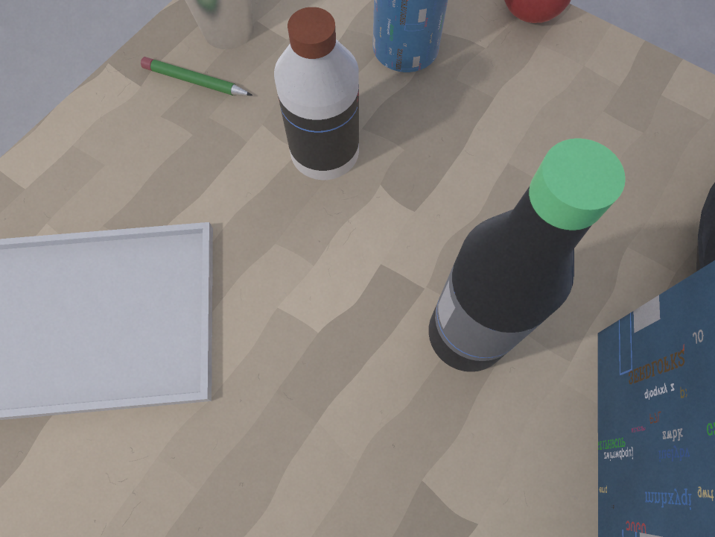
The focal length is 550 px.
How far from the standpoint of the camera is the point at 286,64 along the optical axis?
36.8 centimetres

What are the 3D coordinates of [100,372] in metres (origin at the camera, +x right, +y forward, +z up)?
(-0.188, 0.404, -0.076)

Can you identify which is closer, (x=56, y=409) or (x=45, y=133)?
(x=56, y=409)

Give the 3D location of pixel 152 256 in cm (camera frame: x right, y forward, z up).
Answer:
(-16.3, 43.7, 1.0)

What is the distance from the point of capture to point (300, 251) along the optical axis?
44.1cm

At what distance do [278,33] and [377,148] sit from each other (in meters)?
0.16

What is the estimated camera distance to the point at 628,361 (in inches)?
14.10

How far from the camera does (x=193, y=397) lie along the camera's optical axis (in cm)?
38.9

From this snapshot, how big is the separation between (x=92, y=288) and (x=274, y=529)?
226 millimetres

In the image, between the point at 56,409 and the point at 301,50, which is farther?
the point at 56,409

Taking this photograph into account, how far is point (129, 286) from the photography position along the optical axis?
42.8 centimetres

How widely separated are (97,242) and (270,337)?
163 millimetres

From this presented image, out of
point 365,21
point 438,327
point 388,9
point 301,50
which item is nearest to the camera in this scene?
point 301,50

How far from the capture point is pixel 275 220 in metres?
0.45

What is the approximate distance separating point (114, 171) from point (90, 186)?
23 millimetres

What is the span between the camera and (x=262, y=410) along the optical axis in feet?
1.30

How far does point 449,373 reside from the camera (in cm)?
40.6

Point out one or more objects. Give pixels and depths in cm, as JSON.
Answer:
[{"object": "bottle", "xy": [319, 96], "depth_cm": 37.0}]
